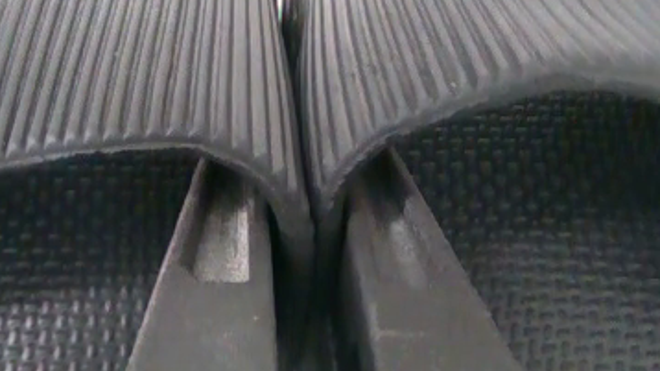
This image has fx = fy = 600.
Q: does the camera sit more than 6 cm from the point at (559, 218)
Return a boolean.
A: true
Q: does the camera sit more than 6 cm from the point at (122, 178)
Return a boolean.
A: true
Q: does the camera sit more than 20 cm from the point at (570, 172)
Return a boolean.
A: false
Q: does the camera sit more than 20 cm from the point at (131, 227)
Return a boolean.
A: false
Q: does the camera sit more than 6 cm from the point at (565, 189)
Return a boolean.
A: true
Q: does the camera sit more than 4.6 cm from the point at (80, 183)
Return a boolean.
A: true
